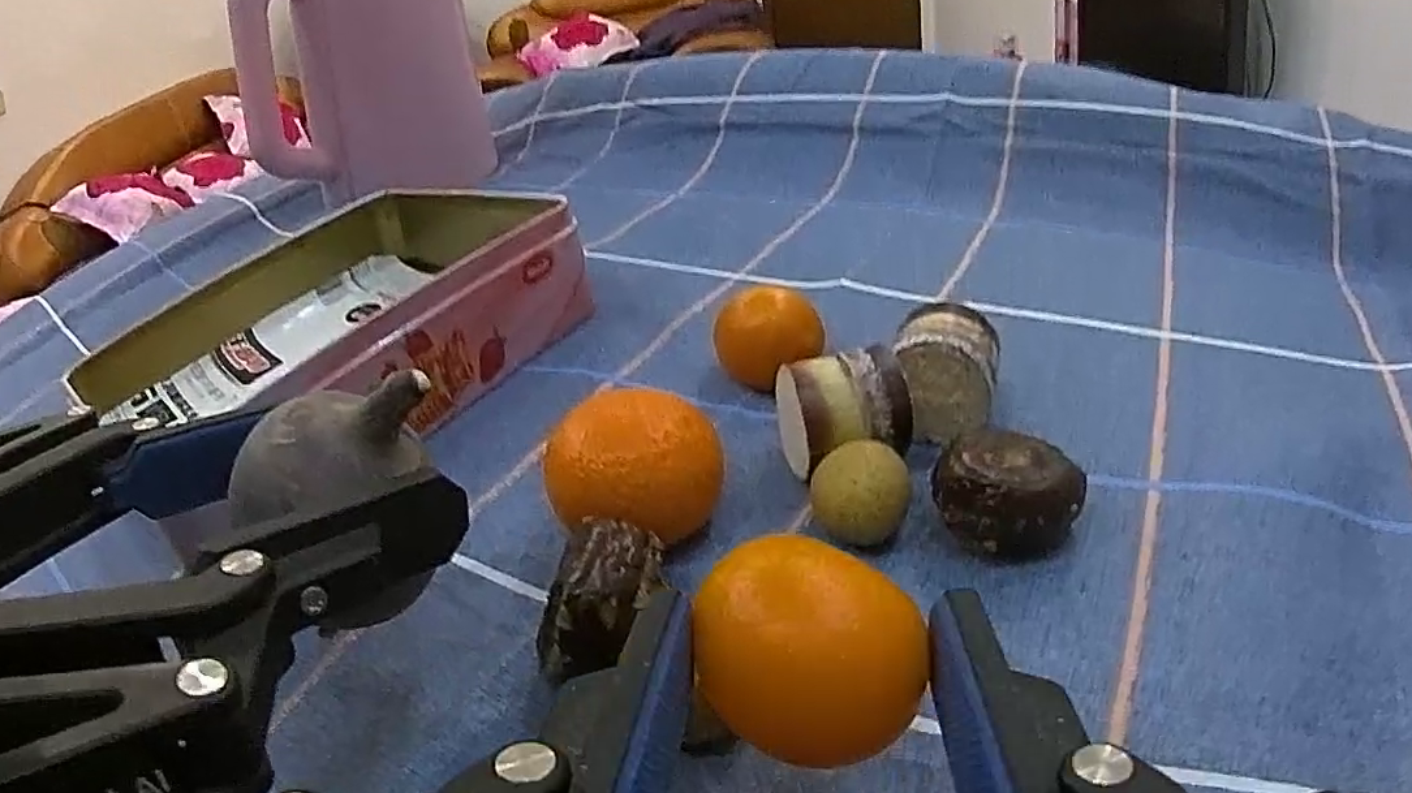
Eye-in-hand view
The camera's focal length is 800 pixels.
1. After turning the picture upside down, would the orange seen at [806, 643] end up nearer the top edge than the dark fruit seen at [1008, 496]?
Yes
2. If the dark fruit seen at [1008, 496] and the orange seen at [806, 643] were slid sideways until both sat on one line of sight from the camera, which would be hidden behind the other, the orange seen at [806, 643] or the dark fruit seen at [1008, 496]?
The dark fruit
